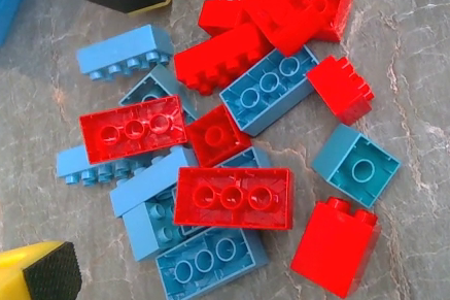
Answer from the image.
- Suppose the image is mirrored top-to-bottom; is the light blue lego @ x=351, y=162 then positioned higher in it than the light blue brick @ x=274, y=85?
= yes
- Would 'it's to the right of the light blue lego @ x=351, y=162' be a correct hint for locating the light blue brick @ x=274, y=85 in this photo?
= no
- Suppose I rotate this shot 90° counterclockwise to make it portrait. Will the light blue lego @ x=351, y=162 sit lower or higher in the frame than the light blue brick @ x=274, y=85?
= higher
